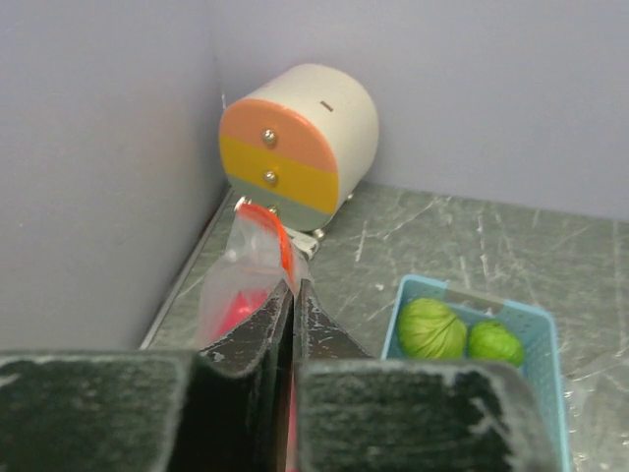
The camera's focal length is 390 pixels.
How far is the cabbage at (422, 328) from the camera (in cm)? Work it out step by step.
Physical size ≈ 9.3 cm
Opposite edges: (398, 328), (466, 328)
Apparent size = 466 − 398 = 68 px
Distance from the camera = focal length × physical size / apparent size = 390 × 9.3 / 68 = 53.3 cm
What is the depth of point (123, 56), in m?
0.458
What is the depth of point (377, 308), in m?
0.616
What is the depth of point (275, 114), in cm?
55.0
